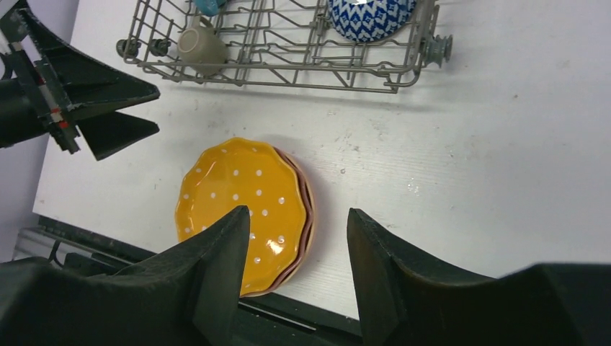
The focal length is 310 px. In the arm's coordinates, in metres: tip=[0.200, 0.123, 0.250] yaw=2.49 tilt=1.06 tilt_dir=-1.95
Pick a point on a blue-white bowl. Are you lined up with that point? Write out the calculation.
Blue-white bowl: pixel (365, 19)
Spot straight below the gripper: (389, 213)
Error right in the picture: about -0.013 m
Error up in the picture: about 0.234 m
Picture right, in the arm's axes = (cos(yaw), sin(yaw)) = (cos(2.49), sin(2.49)) = (-0.795, 0.606)
Picture up, in the arm's axes = (-sin(yaw), cos(yaw)) = (-0.606, -0.795)
Move = error right * picture right + error up * picture up = -0.013 * (-0.795, 0.606) + 0.234 * (-0.606, -0.795) = (-0.131, -0.194) m
Goal = tip + move = (0.200, 0.123) + (-0.131, -0.194) = (0.069, -0.071) m
Length of the move = sqrt((-0.131)^2 + (-0.194)^2) = 0.234 m
Lined up (within 0.02 m)? 0.234 >= 0.02, so no
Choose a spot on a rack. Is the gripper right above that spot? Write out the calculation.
Rack: pixel (289, 52)
Spot straight below the gripper: (389, 213)
Error right in the picture: about -0.138 m
Error up in the picture: about 0.237 m
Picture right, in the arm's axes = (cos(yaw), sin(yaw)) = (cos(2.49), sin(2.49)) = (-0.795, 0.606)
Picture up, in the arm's axes = (-sin(yaw), cos(yaw)) = (-0.606, -0.795)
Move = error right * picture right + error up * picture up = -0.138 * (-0.795, 0.606) + 0.237 * (-0.606, -0.795) = (-0.034, -0.272) m
Goal = tip + move = (0.200, 0.123) + (-0.034, -0.272) = (0.166, -0.149) m
Length of the move = sqrt((-0.034)^2 + (-0.272)^2) = 0.274 m
Lined up (within 0.02 m)? 0.274 >= 0.02, so no
